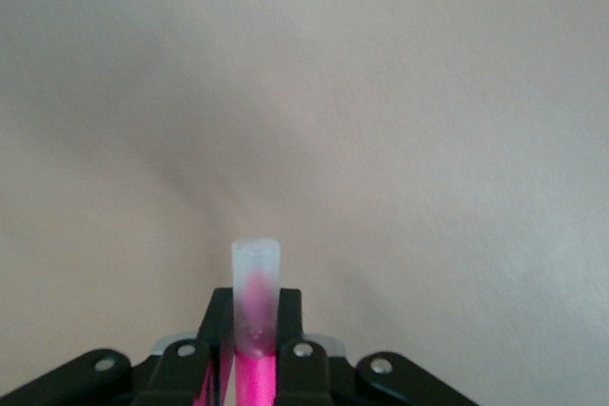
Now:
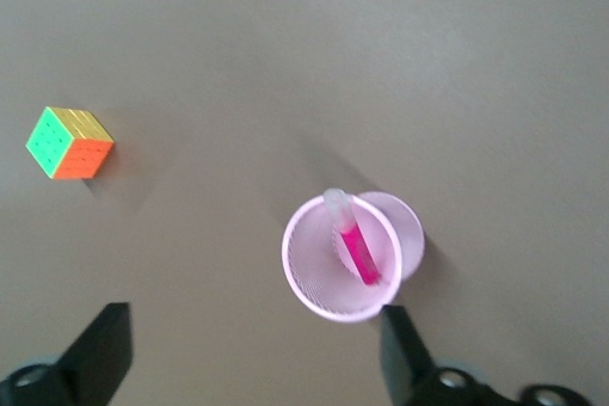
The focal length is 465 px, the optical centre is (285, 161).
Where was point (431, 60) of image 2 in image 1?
out of view
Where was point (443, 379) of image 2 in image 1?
on the gripper
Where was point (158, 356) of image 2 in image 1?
out of view
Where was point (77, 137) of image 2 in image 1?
out of view
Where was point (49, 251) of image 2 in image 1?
out of view
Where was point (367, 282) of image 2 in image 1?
out of view
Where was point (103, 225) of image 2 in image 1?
out of view
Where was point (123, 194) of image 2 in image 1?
out of view
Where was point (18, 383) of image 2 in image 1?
on the gripper
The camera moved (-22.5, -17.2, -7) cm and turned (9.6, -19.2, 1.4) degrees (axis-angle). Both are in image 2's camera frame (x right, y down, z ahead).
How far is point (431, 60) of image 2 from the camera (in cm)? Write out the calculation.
Match in image 1: out of view, so can't triangulate
Depth ≈ 38.9 cm
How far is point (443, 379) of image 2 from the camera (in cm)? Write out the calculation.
Match in image 1: it moves with the camera, so can't triangulate
Depth ≈ 10.7 cm
